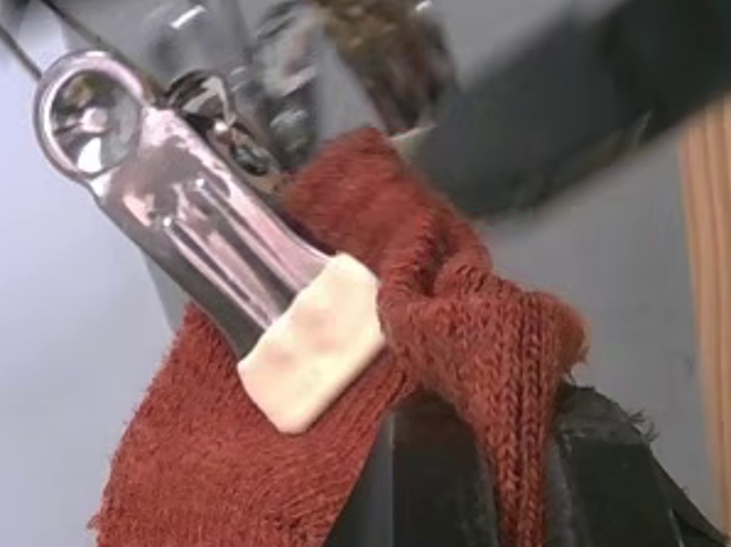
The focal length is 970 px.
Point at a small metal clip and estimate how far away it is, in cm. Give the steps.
Position in the image: (182, 214)
Opposite edges: (123, 234), (210, 144)
Size in pixels = sqrt((210 - 123)^2 + (234 - 144)^2) = 125 px
Real size ≈ 1.7 cm
Distance = focal length * real size / size in pixels = 970 * 1.7 / 125 = 13.2 cm
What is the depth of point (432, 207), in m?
0.12
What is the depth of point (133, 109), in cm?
12.4
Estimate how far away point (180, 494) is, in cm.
11.2
